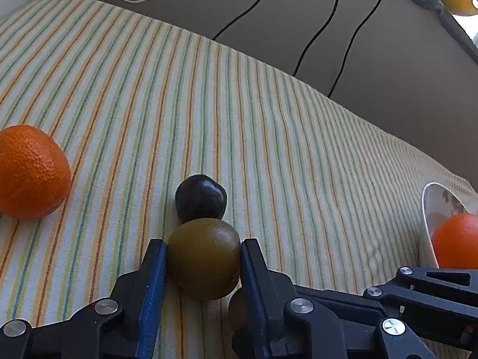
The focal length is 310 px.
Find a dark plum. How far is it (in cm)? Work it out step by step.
Pixel: (200, 197)
Opposite edges: (174, 201), (226, 194)
Size in pixels = sqrt((226 - 174)^2 + (201 - 194)^2) = 52 px
True size ≈ 2.4 cm
Distance from the camera = focal length * true size / size in pixels = 310 * 2.4 / 52 = 14.3 cm
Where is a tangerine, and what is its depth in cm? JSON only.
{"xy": [25, 178], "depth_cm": 9.2}
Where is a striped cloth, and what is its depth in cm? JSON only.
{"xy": [260, 117], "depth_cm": 22.7}
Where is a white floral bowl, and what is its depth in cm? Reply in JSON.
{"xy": [441, 204], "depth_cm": 24.2}
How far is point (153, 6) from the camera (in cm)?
37.3
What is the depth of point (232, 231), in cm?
11.8
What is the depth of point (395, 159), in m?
0.302
